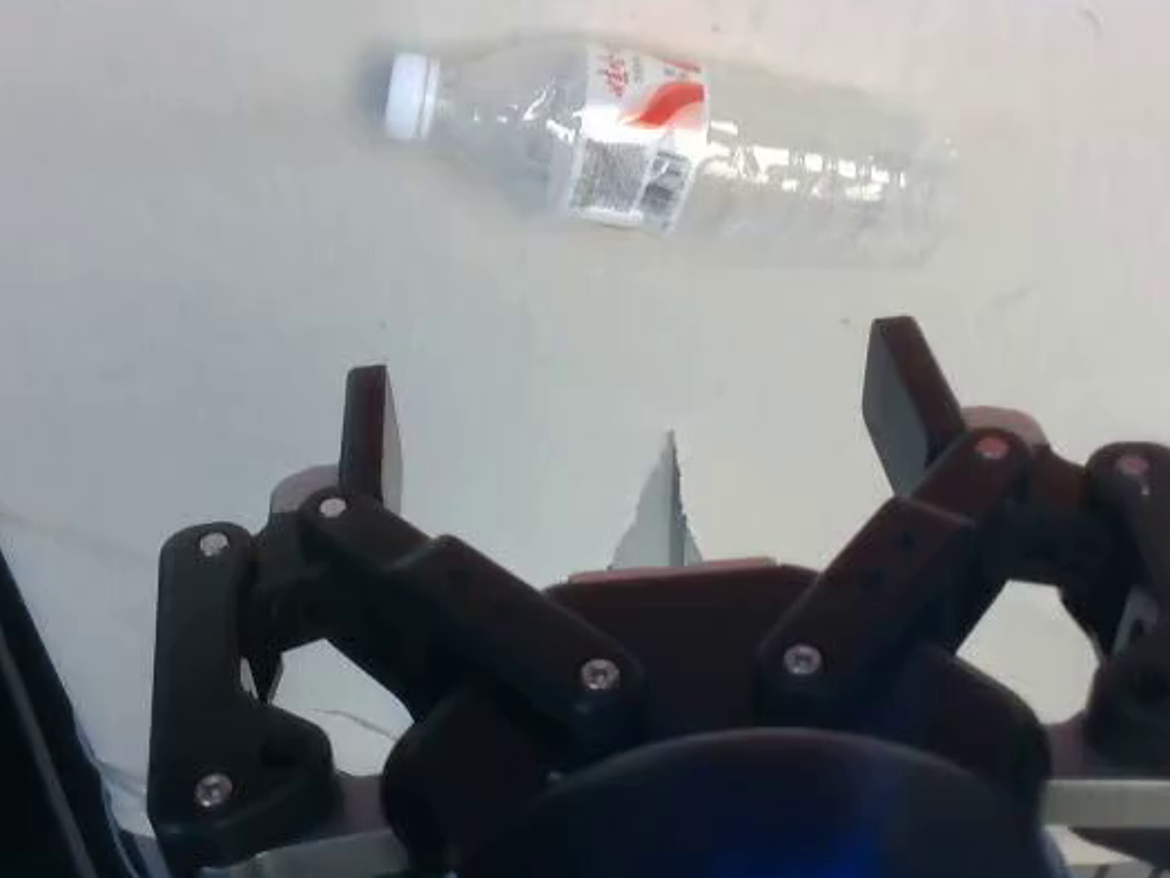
Q: Would moving the gripper leftward in the image take it from the white cap at pixel (413, 72) toward the bottle at pixel (765, 163)?
A: no
Q: Rotate the picture 270 degrees clockwise. Does the bottle at pixel (765, 163) end up above or below the white cap at pixel (413, 72)?
A: above
